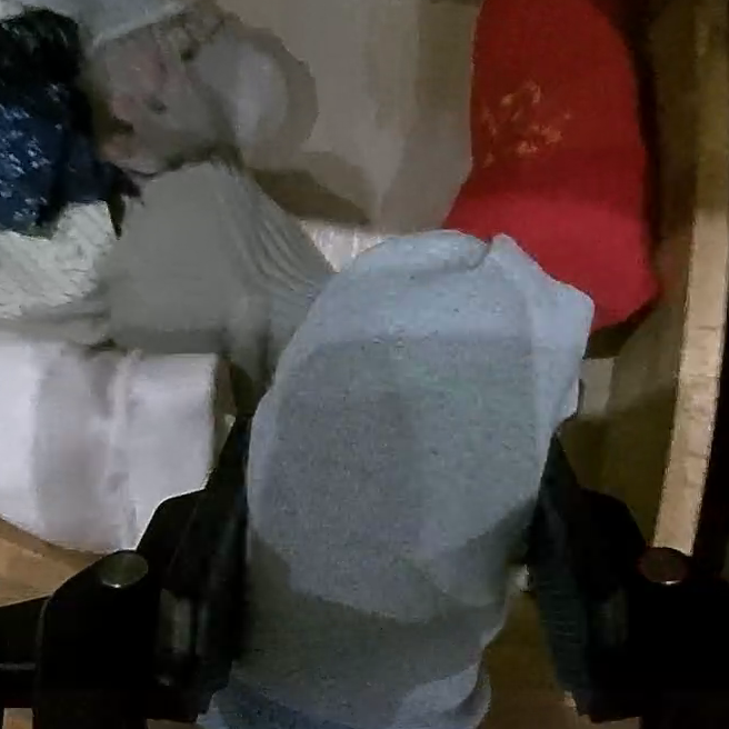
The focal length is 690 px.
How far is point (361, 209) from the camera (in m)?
0.236
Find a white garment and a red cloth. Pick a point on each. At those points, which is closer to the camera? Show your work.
White garment: at (71, 442), depth: about 14.2 cm
Red cloth: at (559, 152), depth: about 17.0 cm
Comparison: 14.2 < 17.0
Answer: white garment
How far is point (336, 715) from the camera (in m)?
0.093
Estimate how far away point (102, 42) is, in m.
0.219
